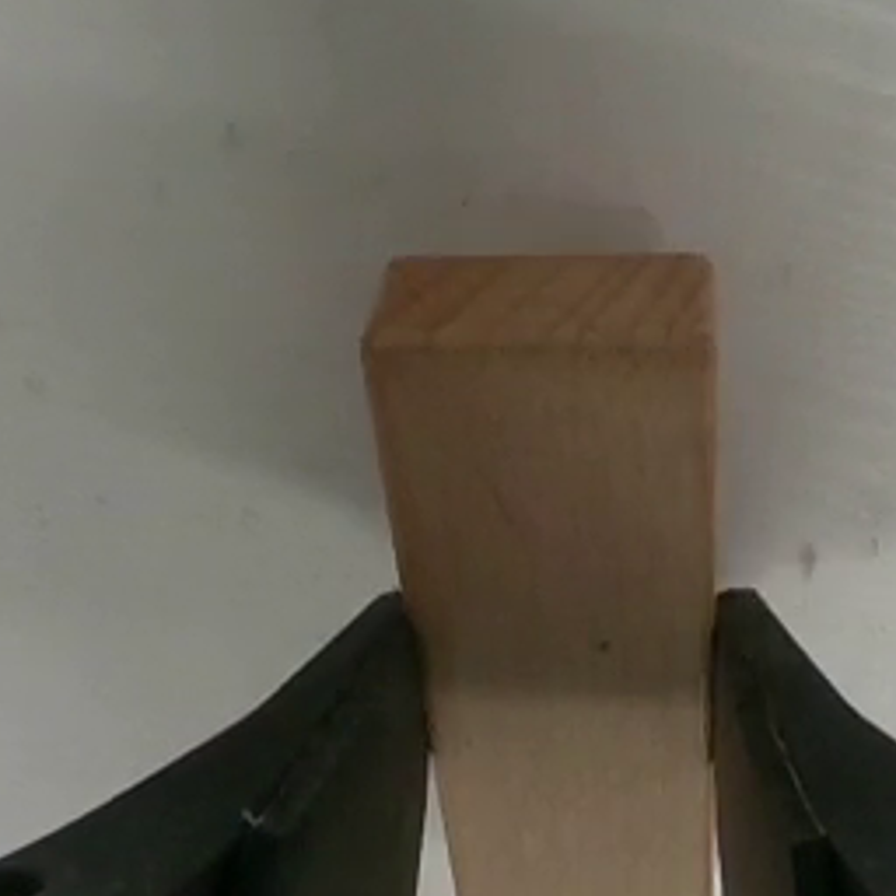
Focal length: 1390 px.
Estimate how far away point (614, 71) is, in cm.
12.7
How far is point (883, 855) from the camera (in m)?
0.08
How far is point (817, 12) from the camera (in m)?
0.12
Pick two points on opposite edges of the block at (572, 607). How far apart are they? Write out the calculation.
Actual span ~ 3.0 cm
Opposite edges: (411, 607), (712, 607)
Span in pixels = 712 - 411 = 301 px
